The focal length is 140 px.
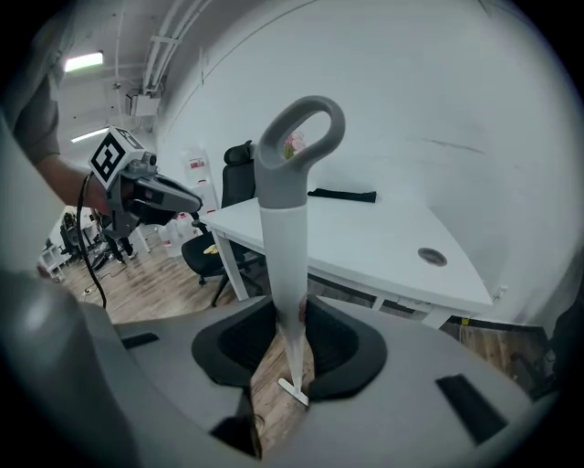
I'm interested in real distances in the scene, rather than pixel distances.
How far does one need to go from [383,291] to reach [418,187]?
604 mm

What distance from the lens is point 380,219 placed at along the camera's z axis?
1.349 feet

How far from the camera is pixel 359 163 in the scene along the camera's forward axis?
61.7 centimetres

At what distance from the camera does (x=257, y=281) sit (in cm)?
114.0

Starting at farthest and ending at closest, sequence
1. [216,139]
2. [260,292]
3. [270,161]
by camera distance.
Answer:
[216,139] → [260,292] → [270,161]

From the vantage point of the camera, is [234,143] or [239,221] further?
[234,143]

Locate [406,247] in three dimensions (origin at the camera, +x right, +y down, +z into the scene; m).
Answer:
(0.263, 0.039, 0.266)

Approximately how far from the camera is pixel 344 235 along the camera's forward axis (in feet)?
1.13

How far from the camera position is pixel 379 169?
576mm

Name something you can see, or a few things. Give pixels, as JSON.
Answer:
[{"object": "small white crosspiece", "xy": [295, 388]}, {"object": "broom", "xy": [285, 247]}, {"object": "grey loop handle", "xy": [300, 147]}]

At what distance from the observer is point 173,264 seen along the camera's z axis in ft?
4.54

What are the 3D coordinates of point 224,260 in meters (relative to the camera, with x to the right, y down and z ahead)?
(-0.315, 0.138, 0.594)

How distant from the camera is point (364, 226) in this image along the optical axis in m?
0.38

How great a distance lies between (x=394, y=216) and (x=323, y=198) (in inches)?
13.79

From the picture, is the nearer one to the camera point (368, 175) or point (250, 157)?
point (368, 175)

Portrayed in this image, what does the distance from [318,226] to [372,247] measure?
166 mm

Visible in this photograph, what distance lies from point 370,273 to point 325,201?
18.78 inches

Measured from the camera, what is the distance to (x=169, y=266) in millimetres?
1348
